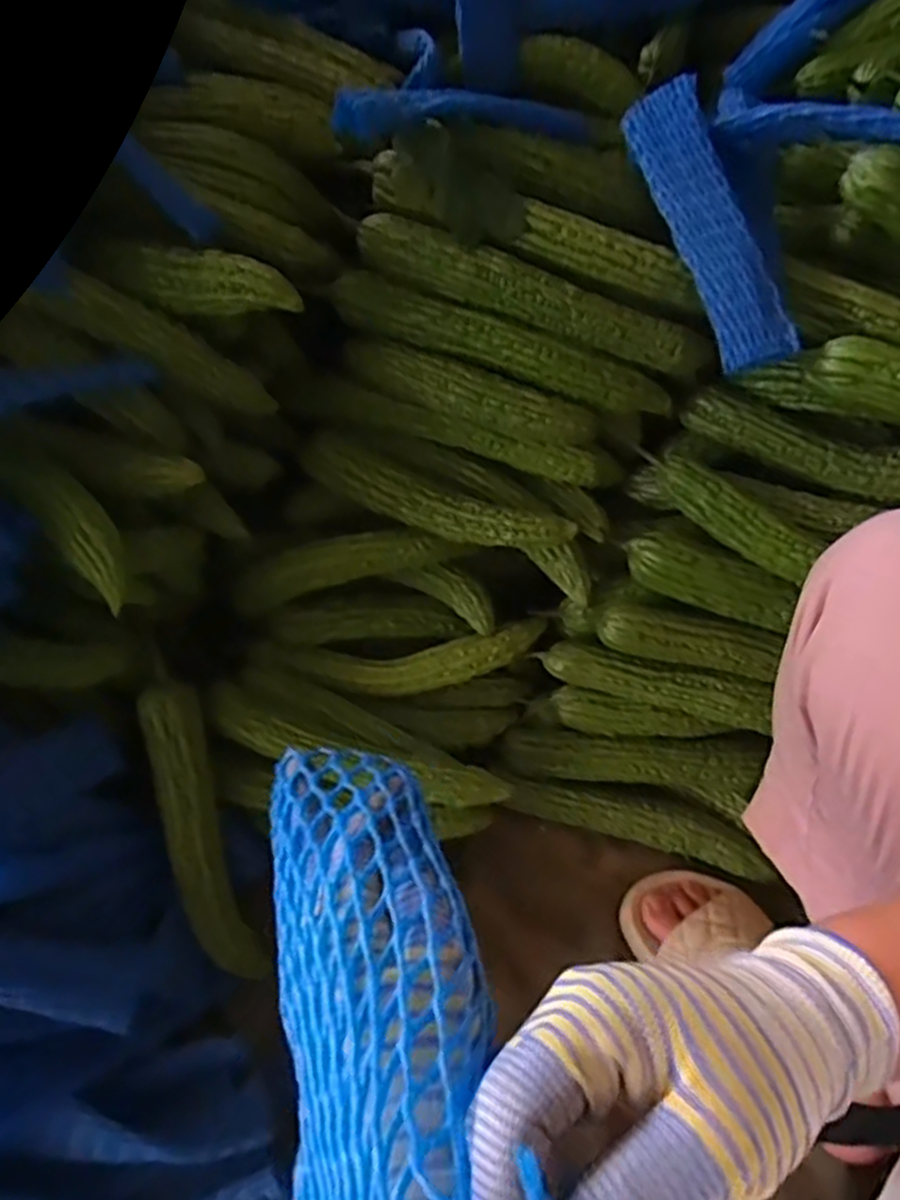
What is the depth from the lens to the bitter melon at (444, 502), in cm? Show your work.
Opposite edges: (304, 450), (560, 544)
Actual size across the line of sight ≈ 22.8 cm
Apparent size = √((560 - 304)² + (544 - 450)²) = 273 px
Focal length ≈ 730 px
Distance = focal length × actual size / apparent size = 730 × 22.8 / 273 = 61.0 cm
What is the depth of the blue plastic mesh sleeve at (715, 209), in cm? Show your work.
Opposite edges: (654, 90), (765, 364)
Actual size across the line of sight ≈ 22.7 cm
Apparent size = √((765 - 654)² + (364 - 90)²) = 296 px
Distance = focal length × actual size / apparent size = 730 × 22.7 / 296 = 56.0 cm
